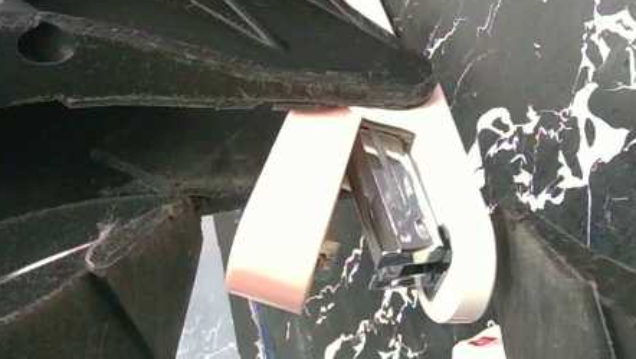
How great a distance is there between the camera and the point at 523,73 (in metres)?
0.234

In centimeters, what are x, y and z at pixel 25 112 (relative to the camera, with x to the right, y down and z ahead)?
(-6.5, -1.5, 14.4)

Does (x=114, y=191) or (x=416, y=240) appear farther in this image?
(x=114, y=191)

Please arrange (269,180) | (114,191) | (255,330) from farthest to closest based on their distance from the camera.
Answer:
(255,330), (114,191), (269,180)

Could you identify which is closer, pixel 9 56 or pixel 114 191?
pixel 9 56

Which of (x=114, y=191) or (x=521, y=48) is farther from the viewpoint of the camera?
(x=521, y=48)

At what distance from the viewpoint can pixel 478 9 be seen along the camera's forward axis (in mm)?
259

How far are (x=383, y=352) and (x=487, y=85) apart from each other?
0.482ft

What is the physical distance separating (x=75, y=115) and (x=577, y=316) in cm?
12.0

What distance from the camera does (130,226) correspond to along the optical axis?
0.125 m

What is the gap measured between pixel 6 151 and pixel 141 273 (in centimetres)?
5.4

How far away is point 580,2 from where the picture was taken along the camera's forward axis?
0.208m

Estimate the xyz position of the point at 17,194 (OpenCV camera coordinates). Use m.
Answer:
(-0.065, 0.003, 0.143)

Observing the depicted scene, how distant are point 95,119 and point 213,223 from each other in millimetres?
452

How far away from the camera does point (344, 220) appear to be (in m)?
0.361

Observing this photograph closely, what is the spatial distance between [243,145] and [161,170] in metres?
0.020

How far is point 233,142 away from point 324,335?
0.245 meters

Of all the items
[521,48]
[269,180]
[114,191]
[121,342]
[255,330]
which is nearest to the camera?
[121,342]

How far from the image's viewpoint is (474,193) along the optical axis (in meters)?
0.125

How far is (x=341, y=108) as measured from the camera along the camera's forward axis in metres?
0.137

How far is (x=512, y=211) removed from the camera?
4.99 inches

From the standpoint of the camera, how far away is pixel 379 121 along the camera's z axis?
13.7cm

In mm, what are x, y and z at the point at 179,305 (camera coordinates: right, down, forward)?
(-29, 26, 137)
